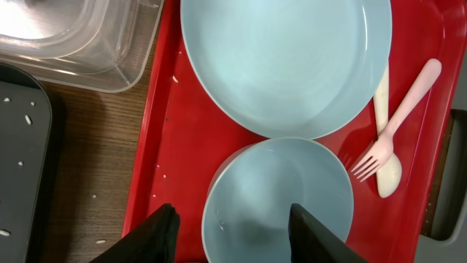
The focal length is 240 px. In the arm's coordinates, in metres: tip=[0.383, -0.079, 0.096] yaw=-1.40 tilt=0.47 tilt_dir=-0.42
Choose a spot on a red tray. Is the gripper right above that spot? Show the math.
Red tray: pixel (190, 137)
Spot straight below the gripper: (198, 164)
Gap right in the image ≈ -0.006 m
Gap up in the image ≈ 0.021 m
Image right, in the arm's axes = (cos(yaw), sin(yaw)) = (cos(-1.40), sin(-1.40)) = (0.170, -0.985)
Image up, in the arm's axes = (-sin(yaw), cos(yaw)) = (0.985, 0.170)
Move = gap right × image right + gap up × image up = -0.006 × (0.170, -0.985) + 0.021 × (0.985, 0.170) = (0.020, 0.009) m
Goal = tip + move = (0.383, -0.079) + (0.020, 0.009) = (0.403, -0.070) m
Distance to move = √(0.020² + 0.009²) = 0.022 m
Lined up (within 0.02 m)? 0.022 ≥ 0.02, so no
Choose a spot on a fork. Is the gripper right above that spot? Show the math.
Fork: pixel (376, 156)
Spot straight below the gripper: (198, 164)
Gap right in the image ≈ 0.165 m
Gap up in the image ≈ 0.003 m
Image right, in the arm's axes = (cos(yaw), sin(yaw)) = (cos(-1.40), sin(-1.40)) = (0.170, -0.985)
Image up, in the arm's axes = (-sin(yaw), cos(yaw)) = (0.985, 0.170)
Move = gap right × image right + gap up × image up = 0.165 × (0.170, -0.985) + 0.003 × (0.985, 0.170) = (0.031, -0.162) m
Goal = tip + move = (0.383, -0.079) + (0.031, -0.162) = (0.414, -0.241) m
Distance to move = √(0.031² + (-0.162)²) = 0.165 m
Lined up (within 0.02 m)? 0.165 ≥ 0.02, so no
